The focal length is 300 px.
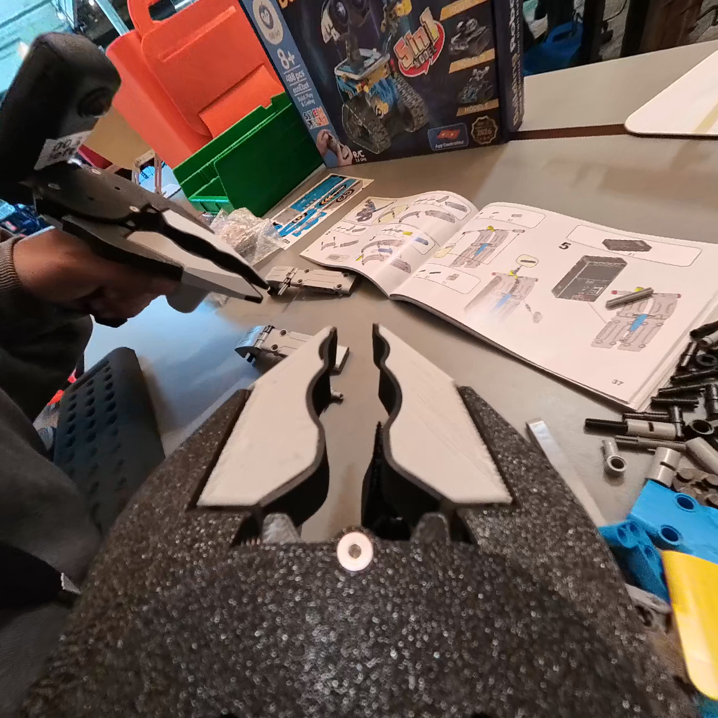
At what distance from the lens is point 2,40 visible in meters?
3.90

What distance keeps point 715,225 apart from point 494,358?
0.535ft

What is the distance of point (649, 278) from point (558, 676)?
231mm

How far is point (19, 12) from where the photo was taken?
12.844ft

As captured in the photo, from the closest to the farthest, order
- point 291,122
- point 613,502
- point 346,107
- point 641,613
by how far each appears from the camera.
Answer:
point 641,613 < point 613,502 < point 346,107 < point 291,122

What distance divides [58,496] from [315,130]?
567mm

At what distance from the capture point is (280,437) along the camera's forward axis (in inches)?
3.05

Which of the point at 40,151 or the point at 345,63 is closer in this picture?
the point at 40,151

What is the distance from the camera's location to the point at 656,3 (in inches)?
41.18

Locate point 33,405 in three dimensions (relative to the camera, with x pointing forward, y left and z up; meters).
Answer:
(0.285, 0.309, -0.044)

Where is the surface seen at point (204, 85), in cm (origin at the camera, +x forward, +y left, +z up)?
(58.7, 30.1, 53.3)

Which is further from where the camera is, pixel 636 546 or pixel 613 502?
pixel 613 502

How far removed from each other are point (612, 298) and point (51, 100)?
1.161 ft

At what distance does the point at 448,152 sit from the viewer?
400mm

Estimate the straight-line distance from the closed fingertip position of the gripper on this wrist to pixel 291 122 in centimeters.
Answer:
53.4

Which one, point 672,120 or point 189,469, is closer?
point 189,469

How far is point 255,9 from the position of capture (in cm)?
38.6

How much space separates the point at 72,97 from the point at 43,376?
237 millimetres

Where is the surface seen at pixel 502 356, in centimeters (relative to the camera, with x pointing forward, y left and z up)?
(19.7, -9.4, 0.2)

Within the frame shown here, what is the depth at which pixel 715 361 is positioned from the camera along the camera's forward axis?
14.7cm

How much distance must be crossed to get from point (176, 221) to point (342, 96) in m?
0.32

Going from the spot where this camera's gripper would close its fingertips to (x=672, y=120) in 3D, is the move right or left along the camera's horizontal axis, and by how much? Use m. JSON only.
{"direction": "right", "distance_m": 0.273}

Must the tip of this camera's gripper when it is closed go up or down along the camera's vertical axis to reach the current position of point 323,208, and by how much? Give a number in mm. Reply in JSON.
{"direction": "up", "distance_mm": 212}

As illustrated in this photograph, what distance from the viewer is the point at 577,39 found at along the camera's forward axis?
56.45 inches

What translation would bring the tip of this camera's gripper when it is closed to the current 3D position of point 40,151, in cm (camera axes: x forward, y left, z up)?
(3.9, 20.2, 11.7)

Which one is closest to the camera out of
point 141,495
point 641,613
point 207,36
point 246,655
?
point 246,655

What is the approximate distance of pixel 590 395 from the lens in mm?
163
